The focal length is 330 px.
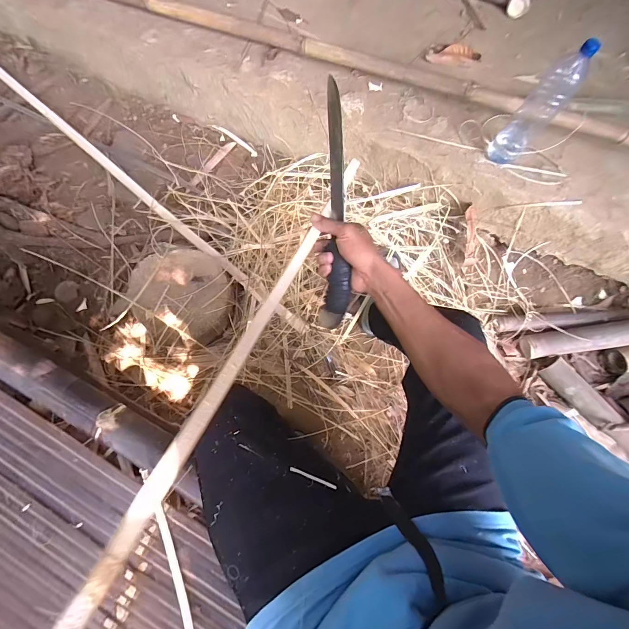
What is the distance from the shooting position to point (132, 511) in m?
0.26

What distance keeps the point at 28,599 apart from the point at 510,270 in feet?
4.38

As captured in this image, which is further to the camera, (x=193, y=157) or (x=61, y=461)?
(x=193, y=157)

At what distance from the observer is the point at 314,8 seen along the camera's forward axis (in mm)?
1123

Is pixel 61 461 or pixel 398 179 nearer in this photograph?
pixel 61 461

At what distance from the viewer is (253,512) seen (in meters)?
0.45

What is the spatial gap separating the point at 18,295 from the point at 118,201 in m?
0.40

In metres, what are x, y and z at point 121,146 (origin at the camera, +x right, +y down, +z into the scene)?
(-0.668, -0.583, 1.126)

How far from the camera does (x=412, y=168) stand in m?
0.99

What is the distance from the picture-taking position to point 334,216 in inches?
19.33

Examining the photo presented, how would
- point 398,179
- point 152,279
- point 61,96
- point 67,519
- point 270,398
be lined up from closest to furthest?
point 67,519 → point 152,279 → point 270,398 → point 398,179 → point 61,96

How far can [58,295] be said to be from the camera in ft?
3.27

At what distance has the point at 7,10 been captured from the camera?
113.4 cm

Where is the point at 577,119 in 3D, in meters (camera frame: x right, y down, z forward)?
(0.694, -0.514, 0.837)

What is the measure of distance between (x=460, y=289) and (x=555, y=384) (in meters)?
0.39

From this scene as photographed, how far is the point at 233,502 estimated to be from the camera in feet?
1.50

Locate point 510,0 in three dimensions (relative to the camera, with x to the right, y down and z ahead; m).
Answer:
(0.686, -1.099, 1.102)

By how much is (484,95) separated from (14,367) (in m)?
1.28

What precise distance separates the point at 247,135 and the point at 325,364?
0.83 meters

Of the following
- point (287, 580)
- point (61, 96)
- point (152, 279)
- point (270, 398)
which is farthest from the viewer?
point (61, 96)

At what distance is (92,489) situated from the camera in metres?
0.53

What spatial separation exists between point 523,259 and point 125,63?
1498mm

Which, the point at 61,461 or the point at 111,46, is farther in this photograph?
the point at 111,46
